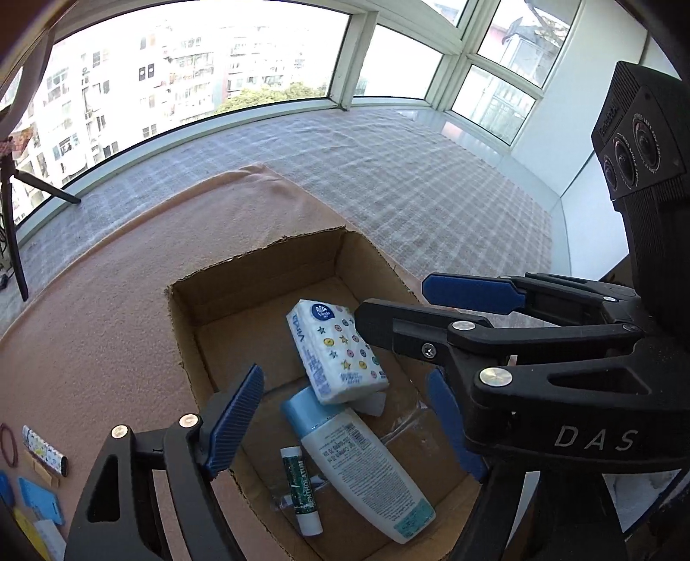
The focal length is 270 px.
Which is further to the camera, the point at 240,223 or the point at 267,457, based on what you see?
the point at 240,223

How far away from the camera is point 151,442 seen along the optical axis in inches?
2.27

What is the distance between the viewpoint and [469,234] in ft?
1.33

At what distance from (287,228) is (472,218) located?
1.116 ft

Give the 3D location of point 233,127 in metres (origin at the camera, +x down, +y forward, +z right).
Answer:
(-0.361, 0.452, -0.244)

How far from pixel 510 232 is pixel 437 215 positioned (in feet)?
0.65

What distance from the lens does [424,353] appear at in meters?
0.08

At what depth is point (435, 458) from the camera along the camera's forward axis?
0.618ft

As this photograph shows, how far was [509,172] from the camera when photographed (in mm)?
745

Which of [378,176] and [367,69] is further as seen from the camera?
[367,69]

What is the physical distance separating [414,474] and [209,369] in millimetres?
190

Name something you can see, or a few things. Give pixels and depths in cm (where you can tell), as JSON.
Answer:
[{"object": "green lip balm stick", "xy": [302, 488], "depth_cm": 14.6}, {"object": "white tissue pack", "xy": [341, 350], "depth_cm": 17.3}, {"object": "white lotion bottle", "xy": [367, 471], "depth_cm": 14.9}, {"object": "patterned tube", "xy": [45, 449]}, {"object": "open cardboard box", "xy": [259, 276], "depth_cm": 21.5}]

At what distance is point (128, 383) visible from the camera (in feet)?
0.54

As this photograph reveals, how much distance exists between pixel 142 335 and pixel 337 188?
327 millimetres

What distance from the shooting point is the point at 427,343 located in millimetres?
82

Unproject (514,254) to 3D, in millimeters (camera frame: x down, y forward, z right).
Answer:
(-74, 416, 309)

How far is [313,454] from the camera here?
0.521 feet

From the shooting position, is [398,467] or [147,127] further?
[147,127]
